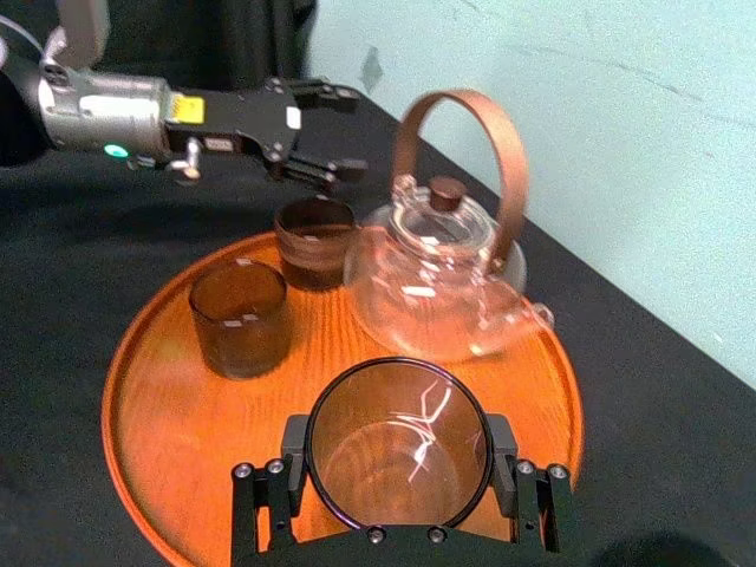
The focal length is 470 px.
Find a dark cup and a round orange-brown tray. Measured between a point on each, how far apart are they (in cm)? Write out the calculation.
Dark cup: pixel (238, 300), depth ≈ 36.4 cm
Round orange-brown tray: pixel (180, 424), depth ≈ 30.1 cm
Gap across the image ≈ 8.2 cm
Depth gap = 36.4 - 30.1 = 6.3 cm
Straight-line distance = √(gap across the image² + depth gap²) = √(8.2² + 6.3²) = 10.3 cm
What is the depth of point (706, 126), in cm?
35.7
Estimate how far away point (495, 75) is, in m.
0.54
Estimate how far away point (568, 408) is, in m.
0.33
